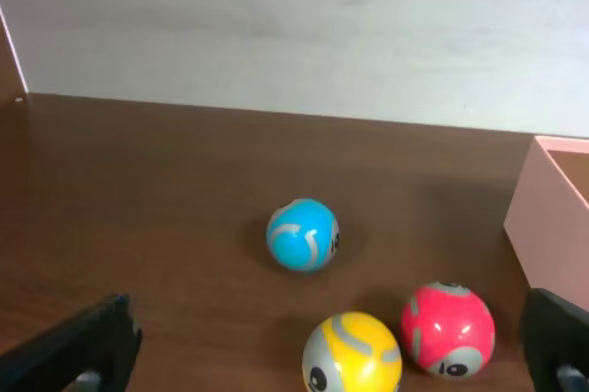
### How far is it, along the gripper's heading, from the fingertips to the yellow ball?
8.0 cm

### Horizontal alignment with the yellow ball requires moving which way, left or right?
right

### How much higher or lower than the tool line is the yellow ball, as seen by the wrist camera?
down: 11.9 cm

